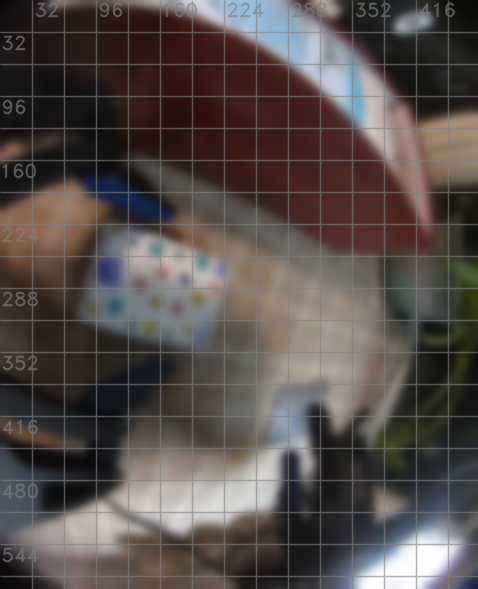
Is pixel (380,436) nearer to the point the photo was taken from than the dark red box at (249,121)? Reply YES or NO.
NO
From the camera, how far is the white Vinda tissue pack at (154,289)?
10.7 centimeters
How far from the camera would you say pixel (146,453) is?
13.2 centimeters
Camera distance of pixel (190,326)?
11.7 centimeters
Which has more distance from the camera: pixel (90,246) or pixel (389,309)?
pixel (389,309)
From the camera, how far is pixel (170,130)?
9.1 centimeters
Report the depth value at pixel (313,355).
20.1 centimeters
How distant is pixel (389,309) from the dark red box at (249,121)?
29.2 centimeters
